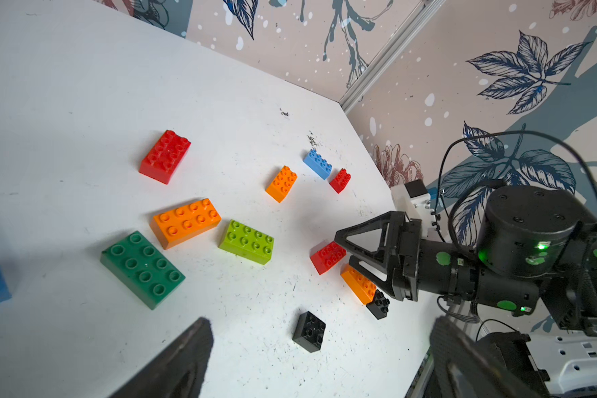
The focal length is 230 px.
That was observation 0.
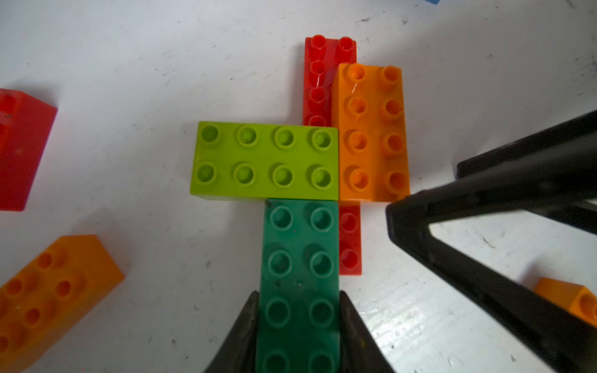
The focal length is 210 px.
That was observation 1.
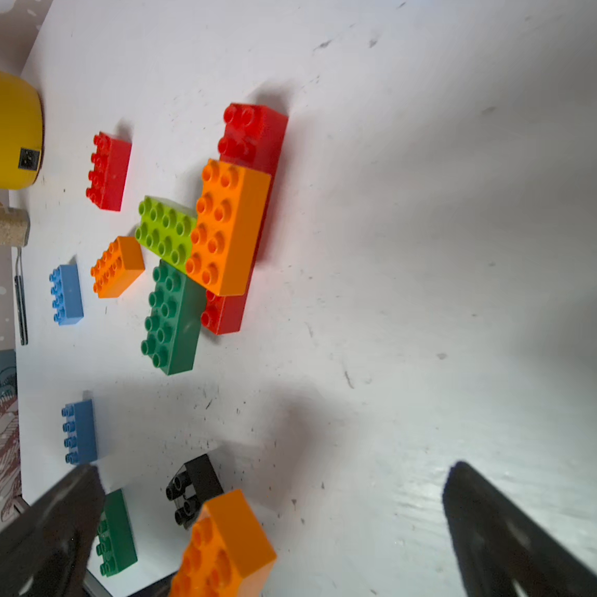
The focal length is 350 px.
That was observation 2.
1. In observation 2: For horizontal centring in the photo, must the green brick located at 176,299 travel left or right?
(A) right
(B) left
A
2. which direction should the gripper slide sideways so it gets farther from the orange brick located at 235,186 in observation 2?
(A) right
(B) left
A
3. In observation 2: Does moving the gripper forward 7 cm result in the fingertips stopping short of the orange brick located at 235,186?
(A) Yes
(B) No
A
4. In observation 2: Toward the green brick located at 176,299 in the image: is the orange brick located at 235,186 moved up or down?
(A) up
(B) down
B
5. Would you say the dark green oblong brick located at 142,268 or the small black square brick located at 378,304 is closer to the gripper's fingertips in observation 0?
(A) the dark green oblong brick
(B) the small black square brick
A
